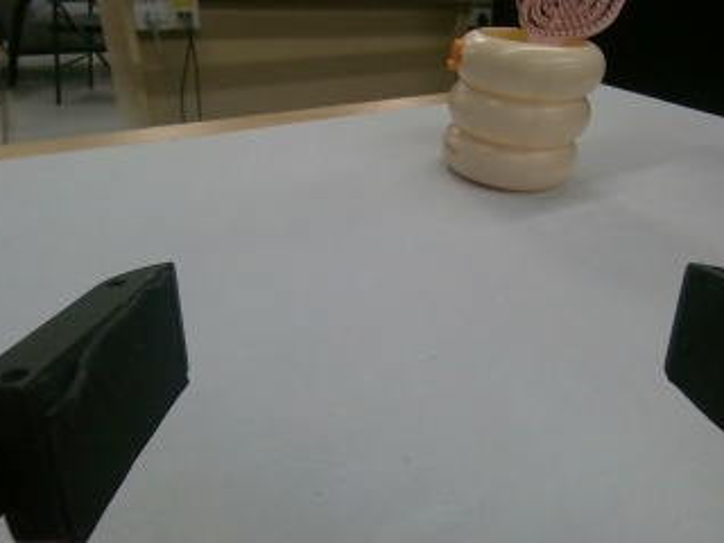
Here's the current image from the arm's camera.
### Estimate how far from the lens the surface at column 134, row 69 is.
(A) 71.5 centimeters (B) 142.2 centimeters
B

### Is the camera closer to the surface at column 485, row 265 than to the surface at column 311, row 333?
(A) Yes (B) No
B

### What's the camera's distance to the surface at column 229, row 464?
(A) 16.5 centimeters (B) 106.8 centimeters (C) 30.7 centimeters (D) 57.3 centimeters
A

### How far off is the surface at column 659, row 243 from whoever took this picture?
(A) 31.0 centimeters (B) 61.1 centimeters (C) 8.0 centimeters (D) 15.7 centimeters
A

